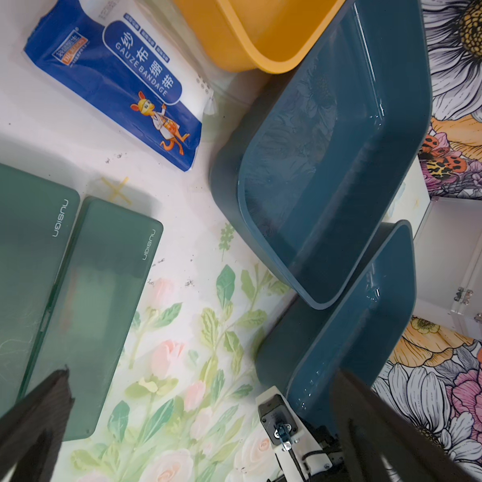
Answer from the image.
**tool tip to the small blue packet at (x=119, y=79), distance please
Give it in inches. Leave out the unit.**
7.8

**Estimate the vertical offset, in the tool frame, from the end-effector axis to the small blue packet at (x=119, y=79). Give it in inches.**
3.6 up

